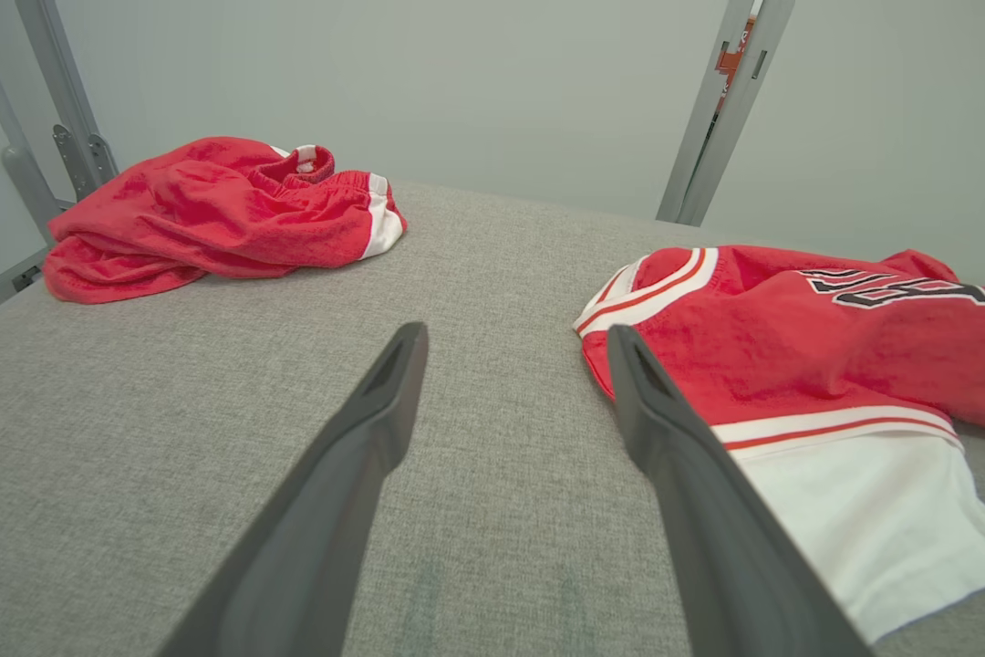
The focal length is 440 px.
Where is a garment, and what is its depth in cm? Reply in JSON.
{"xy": [233, 208], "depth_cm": 25.7}
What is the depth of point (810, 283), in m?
0.245
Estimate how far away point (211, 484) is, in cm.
16.9
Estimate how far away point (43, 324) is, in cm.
22.8
